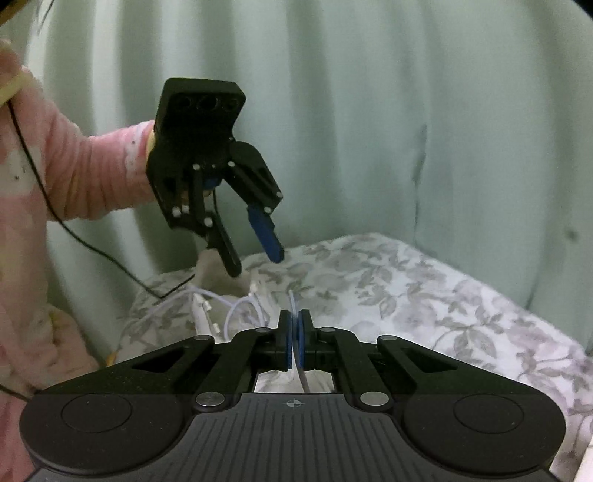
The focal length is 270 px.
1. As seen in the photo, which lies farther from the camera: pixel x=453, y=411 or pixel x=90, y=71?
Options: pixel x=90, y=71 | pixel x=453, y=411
pixel x=90, y=71
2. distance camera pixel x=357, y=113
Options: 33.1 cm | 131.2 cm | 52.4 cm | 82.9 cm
52.4 cm
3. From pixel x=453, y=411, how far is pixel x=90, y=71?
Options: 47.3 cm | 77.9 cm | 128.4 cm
77.9 cm
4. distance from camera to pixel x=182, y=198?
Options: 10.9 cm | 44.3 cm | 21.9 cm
21.9 cm
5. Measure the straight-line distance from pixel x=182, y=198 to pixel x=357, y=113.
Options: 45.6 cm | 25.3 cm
45.6 cm
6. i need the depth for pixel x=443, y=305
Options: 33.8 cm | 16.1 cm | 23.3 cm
33.8 cm
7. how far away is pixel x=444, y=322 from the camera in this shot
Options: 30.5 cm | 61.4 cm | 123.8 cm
30.5 cm
